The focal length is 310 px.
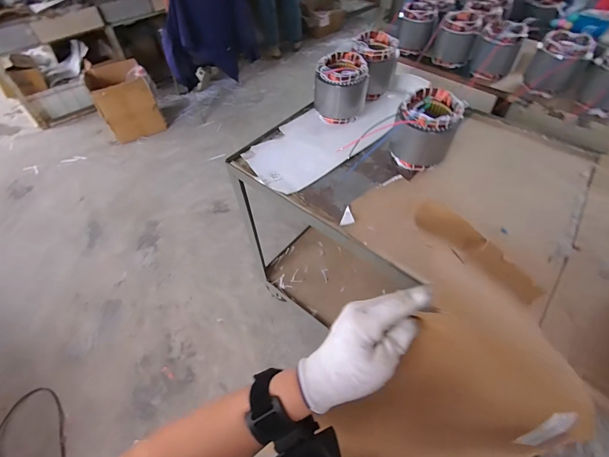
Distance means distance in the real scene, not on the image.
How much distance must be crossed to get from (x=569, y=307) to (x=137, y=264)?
6.028 ft

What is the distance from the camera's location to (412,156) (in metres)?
0.853

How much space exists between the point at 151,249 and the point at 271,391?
1746 mm

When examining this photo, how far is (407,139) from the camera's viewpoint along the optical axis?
0.838 m

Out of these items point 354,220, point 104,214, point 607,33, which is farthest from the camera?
point 104,214

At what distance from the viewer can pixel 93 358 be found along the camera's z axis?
5.010ft

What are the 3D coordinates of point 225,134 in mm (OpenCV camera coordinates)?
(-620, -745, 2461)

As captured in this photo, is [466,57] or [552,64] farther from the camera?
[466,57]

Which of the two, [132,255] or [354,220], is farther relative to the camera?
[132,255]

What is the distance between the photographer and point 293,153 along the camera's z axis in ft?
3.009

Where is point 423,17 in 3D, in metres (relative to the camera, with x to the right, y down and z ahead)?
(0.516, -0.917, 1.353)

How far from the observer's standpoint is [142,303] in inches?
63.90

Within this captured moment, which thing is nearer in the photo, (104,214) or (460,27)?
(460,27)

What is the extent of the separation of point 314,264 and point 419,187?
2.346 ft

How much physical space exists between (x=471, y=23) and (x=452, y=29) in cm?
7.4

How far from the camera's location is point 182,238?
1827mm

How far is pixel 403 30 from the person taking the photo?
1.419 meters

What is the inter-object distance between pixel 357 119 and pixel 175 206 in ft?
4.711

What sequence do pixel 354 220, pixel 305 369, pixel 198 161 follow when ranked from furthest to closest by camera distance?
pixel 198 161 > pixel 354 220 > pixel 305 369

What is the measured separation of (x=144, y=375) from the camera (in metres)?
1.375

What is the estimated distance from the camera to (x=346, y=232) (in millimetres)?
719

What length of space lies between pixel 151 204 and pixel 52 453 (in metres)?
1.339

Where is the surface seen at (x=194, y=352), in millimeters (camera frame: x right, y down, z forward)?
(-485, 548, 1374)
